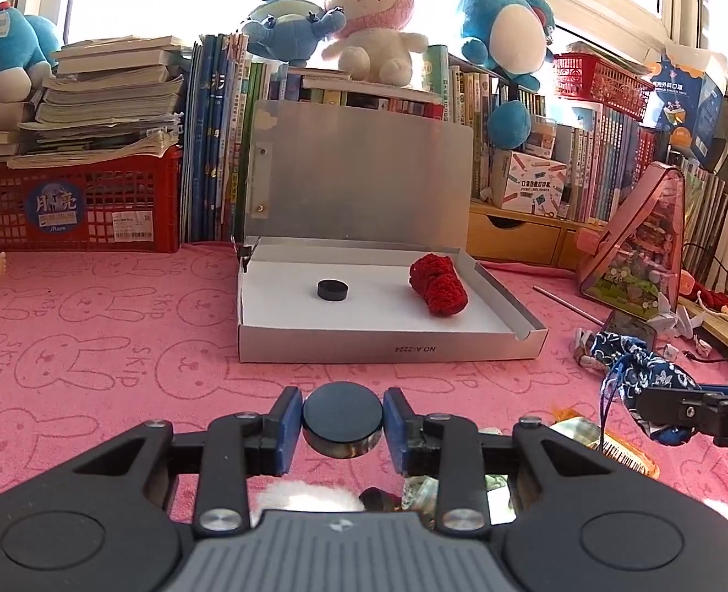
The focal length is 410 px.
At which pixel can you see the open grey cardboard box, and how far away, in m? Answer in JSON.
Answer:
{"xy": [388, 347], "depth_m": 0.347}

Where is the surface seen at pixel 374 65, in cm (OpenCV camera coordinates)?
(1.9, -34.5, 55.0)

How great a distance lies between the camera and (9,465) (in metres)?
0.172

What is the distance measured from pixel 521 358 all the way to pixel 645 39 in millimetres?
912

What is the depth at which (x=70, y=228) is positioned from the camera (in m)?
0.463

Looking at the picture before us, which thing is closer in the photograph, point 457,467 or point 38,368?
point 457,467

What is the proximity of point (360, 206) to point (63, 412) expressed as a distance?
436mm

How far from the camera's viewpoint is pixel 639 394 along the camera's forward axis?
180 millimetres

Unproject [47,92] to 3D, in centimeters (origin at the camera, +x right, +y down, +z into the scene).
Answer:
(-42.0, -27.7, 37.9)

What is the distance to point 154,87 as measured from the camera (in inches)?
16.49

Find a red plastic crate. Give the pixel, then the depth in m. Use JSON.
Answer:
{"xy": [75, 204], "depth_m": 0.452}

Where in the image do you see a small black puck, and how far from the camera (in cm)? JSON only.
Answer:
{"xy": [333, 289], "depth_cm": 44.9}

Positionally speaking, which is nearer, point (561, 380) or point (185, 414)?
point (185, 414)

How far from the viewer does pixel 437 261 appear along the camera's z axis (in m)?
0.468

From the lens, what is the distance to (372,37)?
1.796 feet

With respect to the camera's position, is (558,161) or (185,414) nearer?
(185,414)

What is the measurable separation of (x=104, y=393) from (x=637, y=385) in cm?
35.3

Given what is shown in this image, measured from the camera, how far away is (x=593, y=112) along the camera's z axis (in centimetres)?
59.9

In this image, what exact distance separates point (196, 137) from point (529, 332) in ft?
1.512

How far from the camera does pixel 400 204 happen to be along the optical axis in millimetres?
563

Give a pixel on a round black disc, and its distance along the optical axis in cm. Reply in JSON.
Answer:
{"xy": [343, 421], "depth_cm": 12.7}

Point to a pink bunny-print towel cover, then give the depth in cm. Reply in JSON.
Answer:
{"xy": [86, 352], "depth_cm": 29.1}
